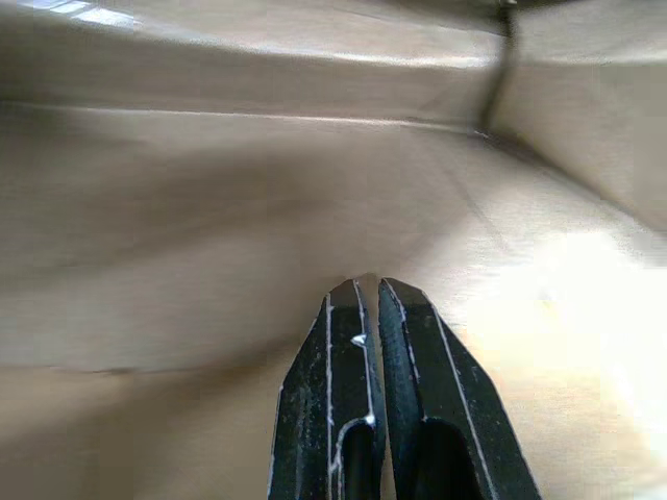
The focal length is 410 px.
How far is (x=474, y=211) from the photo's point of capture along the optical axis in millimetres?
138

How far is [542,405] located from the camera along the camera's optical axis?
0.096 meters

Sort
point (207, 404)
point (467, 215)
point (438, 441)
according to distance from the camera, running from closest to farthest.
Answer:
point (438, 441)
point (207, 404)
point (467, 215)

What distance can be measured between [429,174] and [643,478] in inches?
3.85

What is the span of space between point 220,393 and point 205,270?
0.098 feet

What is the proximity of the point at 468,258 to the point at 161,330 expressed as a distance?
9.4cm

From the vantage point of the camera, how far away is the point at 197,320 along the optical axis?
0.290 ft

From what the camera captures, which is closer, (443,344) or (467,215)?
(443,344)

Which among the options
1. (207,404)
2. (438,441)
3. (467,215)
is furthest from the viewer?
(467,215)

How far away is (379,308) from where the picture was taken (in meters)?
0.088

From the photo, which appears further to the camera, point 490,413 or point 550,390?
point 550,390

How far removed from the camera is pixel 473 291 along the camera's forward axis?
11.8 cm

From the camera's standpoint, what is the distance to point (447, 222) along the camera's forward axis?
0.134 metres

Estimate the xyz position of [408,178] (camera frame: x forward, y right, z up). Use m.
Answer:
(0.139, 0.027, 0.024)

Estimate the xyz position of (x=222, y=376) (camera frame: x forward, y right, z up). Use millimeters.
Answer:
(84, -22, -26)

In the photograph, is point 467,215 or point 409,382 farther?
point 467,215

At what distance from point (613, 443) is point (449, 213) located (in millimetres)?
72

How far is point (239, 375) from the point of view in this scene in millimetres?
82

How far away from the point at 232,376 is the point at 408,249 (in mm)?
60

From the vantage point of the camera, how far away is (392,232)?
0.120 meters

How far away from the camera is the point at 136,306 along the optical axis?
90 mm

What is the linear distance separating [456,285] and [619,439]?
51 millimetres

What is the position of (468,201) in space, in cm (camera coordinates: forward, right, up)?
(13.6, 4.7, 1.6)
